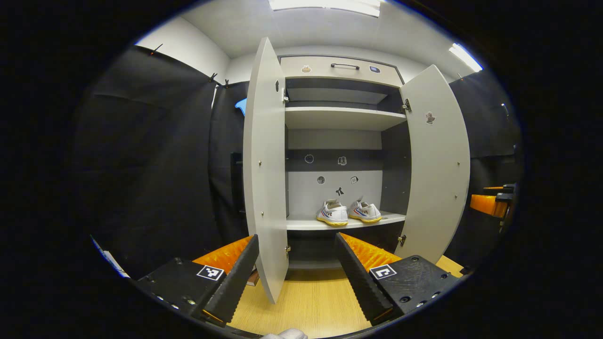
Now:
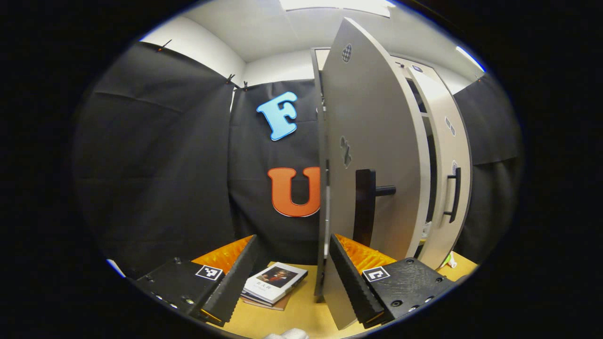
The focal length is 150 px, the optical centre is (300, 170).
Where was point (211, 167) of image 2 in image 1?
[194, 157]
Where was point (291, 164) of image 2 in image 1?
hidden
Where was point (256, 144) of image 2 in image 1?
[234, 136]
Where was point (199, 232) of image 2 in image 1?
[184, 215]
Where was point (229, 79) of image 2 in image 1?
[212, 78]
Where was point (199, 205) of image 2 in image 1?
[184, 191]
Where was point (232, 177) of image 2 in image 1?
[212, 166]
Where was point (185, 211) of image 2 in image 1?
[172, 196]
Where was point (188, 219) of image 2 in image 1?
[175, 203]
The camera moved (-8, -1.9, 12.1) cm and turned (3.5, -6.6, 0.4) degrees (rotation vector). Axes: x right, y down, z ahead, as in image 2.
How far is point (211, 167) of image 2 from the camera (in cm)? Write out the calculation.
Same point in image 1: (194, 157)
Lens distortion: too large to triangulate
Depth ≈ 70.9 cm
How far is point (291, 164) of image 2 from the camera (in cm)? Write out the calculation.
Same point in image 1: hidden, so can't triangulate
Depth ≈ 83.8 cm
